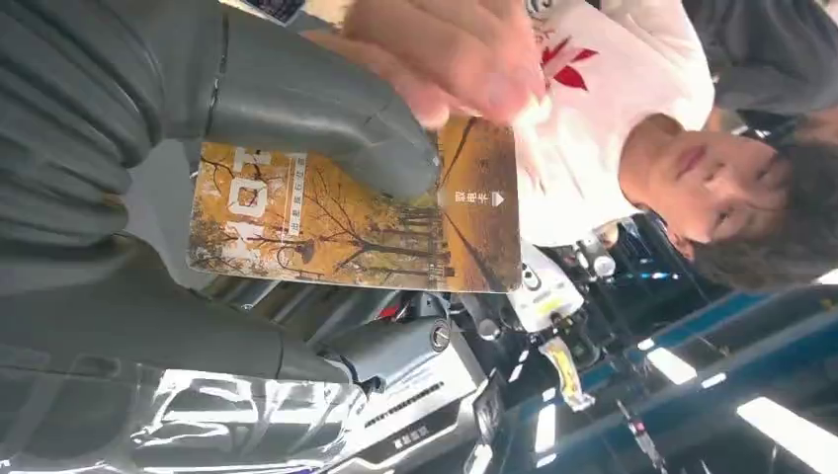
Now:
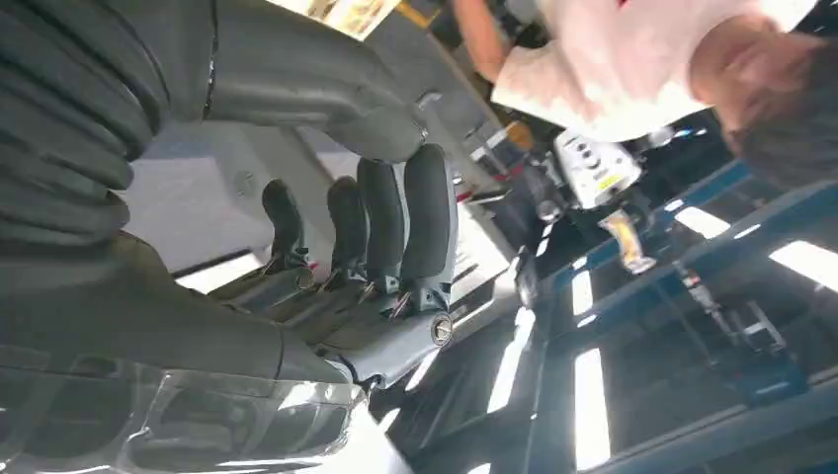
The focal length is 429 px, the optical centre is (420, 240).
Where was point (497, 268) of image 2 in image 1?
[463, 390]
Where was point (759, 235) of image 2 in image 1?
[725, 386]
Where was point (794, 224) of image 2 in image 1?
[758, 378]
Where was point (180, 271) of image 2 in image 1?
hidden
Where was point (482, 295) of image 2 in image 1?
[444, 420]
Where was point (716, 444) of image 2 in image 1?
out of view
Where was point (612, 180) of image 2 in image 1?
[553, 304]
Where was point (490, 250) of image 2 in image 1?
[458, 369]
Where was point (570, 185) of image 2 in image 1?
[512, 306]
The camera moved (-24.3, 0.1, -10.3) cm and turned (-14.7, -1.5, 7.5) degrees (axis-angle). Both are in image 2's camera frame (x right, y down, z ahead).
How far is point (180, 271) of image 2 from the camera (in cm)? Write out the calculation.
In image 1: hidden, so can't triangulate
Depth by eye: about 297.5 cm
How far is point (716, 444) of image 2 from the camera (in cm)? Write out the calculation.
In image 1: out of view, so can't triangulate
Depth by eye: about 185.6 cm
